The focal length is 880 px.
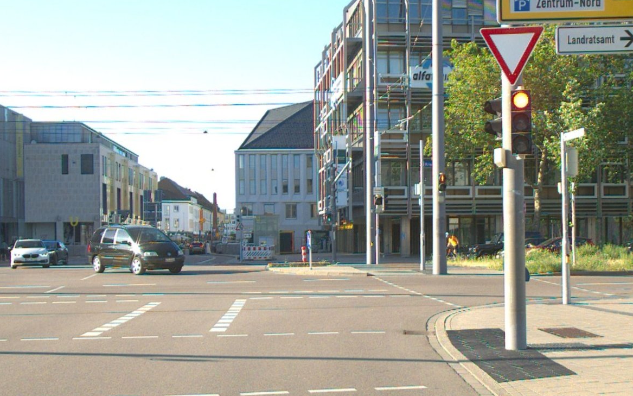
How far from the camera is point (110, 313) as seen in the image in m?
17.5

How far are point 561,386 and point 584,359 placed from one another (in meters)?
1.85

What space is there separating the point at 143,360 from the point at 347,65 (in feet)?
193

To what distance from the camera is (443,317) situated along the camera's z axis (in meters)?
15.8

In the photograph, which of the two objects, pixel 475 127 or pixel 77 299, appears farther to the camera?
pixel 475 127

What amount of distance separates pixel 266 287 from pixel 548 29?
565 inches

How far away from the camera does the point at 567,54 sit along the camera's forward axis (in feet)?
37.3

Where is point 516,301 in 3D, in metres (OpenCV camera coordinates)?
(4.49, 2.22, 19.54)

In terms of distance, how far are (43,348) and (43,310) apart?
677 cm

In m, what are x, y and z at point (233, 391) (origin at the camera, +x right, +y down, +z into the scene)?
(-0.80, 1.79, 8.45)

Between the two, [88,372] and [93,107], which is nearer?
[88,372]

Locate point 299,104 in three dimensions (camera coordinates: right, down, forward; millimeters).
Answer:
(-732, -3801, 37766)

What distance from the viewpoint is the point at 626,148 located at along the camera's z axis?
6066 cm

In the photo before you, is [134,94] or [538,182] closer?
[134,94]

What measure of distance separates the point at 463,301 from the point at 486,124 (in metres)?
40.5

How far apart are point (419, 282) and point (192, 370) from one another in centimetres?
1681

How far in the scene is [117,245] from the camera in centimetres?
3186

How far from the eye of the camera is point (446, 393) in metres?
8.45

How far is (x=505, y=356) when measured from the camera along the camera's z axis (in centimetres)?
1089

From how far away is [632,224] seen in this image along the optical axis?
77455 millimetres

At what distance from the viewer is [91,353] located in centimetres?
1118

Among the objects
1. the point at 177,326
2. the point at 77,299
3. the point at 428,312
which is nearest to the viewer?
the point at 177,326

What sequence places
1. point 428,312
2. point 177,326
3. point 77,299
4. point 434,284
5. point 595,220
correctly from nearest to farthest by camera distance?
point 177,326
point 428,312
point 77,299
point 434,284
point 595,220
